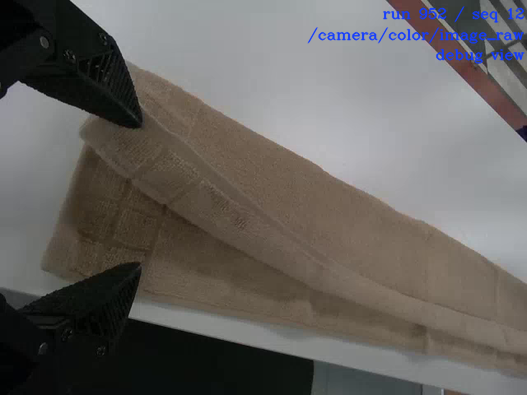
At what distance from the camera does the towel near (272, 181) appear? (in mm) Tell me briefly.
Roughly 308 mm from the viewpoint.
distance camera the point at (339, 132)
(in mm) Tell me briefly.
The camera is 404 mm from the point at (339, 132).
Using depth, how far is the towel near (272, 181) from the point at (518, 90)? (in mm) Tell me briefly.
Around 4852 mm.
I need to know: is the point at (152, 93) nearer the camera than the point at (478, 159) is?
Yes.
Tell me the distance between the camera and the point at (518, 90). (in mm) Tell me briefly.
Around 3852 mm.
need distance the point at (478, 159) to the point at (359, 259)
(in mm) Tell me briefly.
It comes to 437 mm.
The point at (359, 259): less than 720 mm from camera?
Yes.
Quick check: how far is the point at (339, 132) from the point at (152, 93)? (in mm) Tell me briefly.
It comes to 235 mm.
